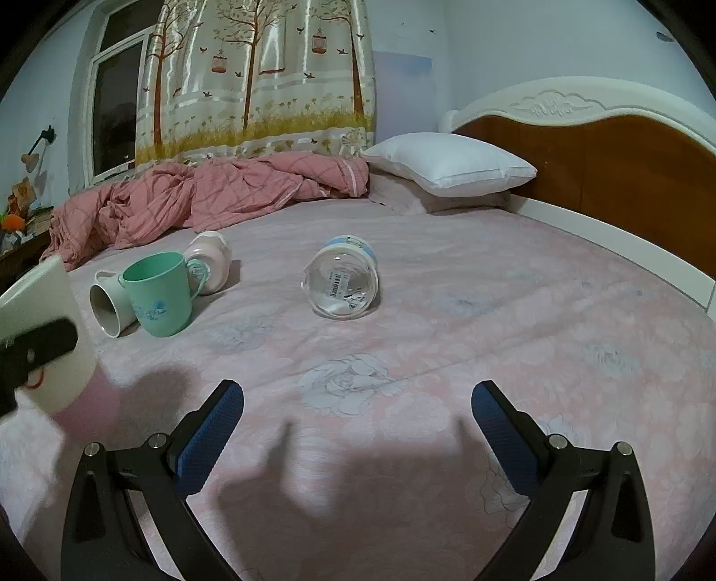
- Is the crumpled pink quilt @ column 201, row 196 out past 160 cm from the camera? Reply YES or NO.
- NO
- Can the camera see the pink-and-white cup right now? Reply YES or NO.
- YES
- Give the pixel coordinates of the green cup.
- column 159, row 294
